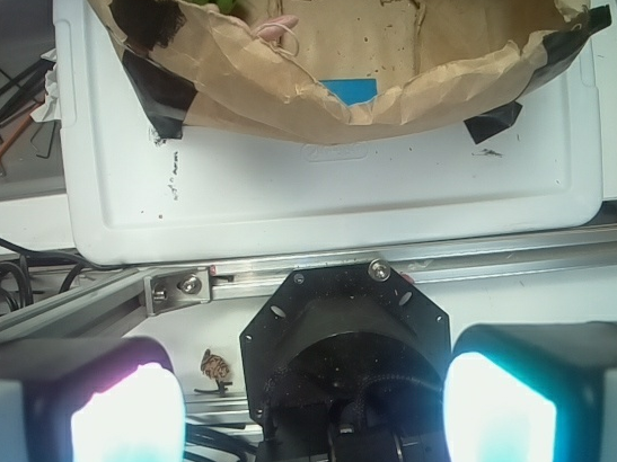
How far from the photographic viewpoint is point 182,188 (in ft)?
0.983

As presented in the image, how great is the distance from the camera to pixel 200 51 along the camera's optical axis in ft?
0.533

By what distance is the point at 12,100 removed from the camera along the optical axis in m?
0.345

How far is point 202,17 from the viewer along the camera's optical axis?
0.151 metres

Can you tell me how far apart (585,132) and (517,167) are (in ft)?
0.216

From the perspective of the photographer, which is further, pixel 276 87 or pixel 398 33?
pixel 398 33

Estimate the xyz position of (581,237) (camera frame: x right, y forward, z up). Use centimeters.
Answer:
(21.9, 29.0, -0.5)

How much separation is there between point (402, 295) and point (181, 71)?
210 mm

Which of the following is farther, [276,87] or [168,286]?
[168,286]

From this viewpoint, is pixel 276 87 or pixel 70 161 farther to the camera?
pixel 70 161

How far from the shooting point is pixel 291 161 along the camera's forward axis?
29.6 cm

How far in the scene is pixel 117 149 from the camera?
30.2 centimetres

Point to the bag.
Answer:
(297, 106)

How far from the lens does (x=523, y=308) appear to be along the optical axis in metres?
0.308

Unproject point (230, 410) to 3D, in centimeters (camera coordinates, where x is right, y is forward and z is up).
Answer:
(-6.9, 32.4, -15.9)

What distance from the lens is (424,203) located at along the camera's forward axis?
11.54 inches

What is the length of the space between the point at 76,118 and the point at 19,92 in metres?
0.110

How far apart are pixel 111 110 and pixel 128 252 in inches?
4.72

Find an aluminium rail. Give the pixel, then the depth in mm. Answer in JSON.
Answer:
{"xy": [253, 275], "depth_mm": 302}
